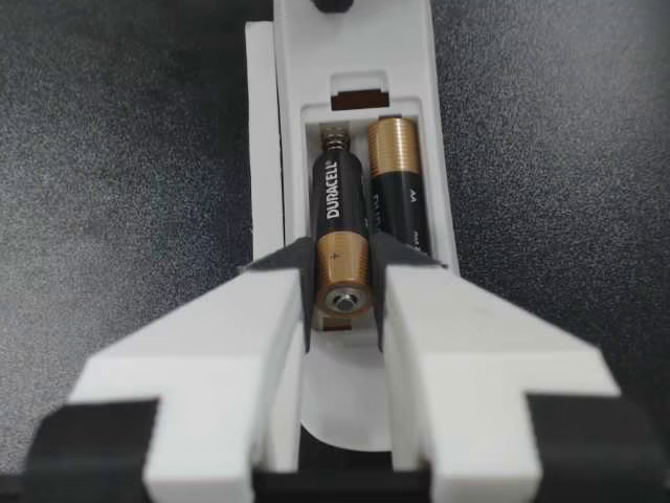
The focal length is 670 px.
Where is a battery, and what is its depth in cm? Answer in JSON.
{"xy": [399, 201], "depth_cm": 17.3}
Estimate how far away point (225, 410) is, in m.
0.061
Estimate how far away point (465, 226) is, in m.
0.194
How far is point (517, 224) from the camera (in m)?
0.194
